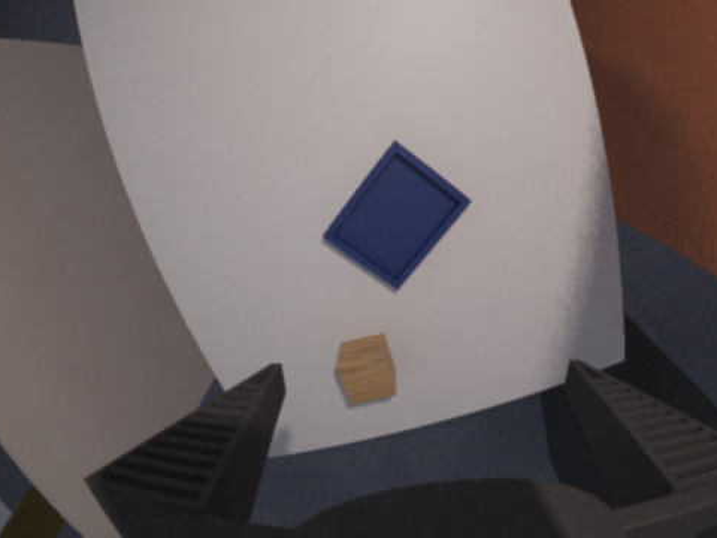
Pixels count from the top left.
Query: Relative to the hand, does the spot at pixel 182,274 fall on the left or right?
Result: left
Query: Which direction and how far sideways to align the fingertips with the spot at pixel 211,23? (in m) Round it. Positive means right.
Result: -0.20
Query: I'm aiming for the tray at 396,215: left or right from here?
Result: left
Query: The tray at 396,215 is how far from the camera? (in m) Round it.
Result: 0.41
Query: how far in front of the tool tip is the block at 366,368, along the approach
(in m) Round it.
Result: 0.24
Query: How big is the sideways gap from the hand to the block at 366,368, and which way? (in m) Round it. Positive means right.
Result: -0.05
